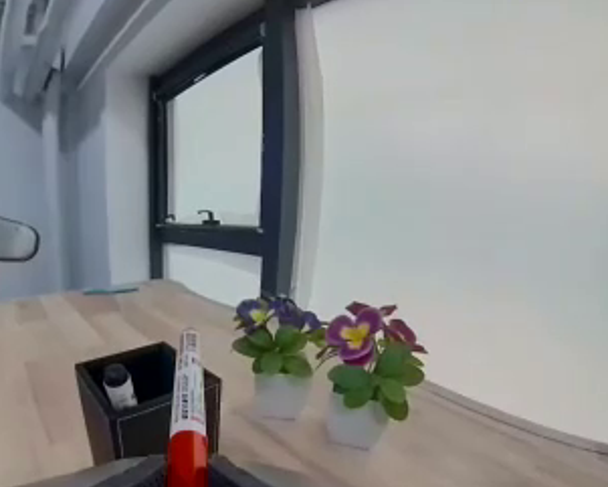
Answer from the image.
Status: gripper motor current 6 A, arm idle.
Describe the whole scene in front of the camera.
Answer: A light wooden table stands beside a dark-framed window and a large pale panel. On it are a black open-topped holder with a marker inside and two small white pots of pansy-like flowers. A red and white marker is at the front, near the gripper at the bottom edge.
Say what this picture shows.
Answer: It shows a red and white marker near a black holder and two potted flowers on a wooden table by a window.
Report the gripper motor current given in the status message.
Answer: The gripper motor current is 6 A.
What's the depth of the marker at (186, 427) in this frame? [centimetres]
Answer: 9.6
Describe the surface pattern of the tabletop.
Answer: The tabletop has a light wood-grain pattern with plank-like strips.
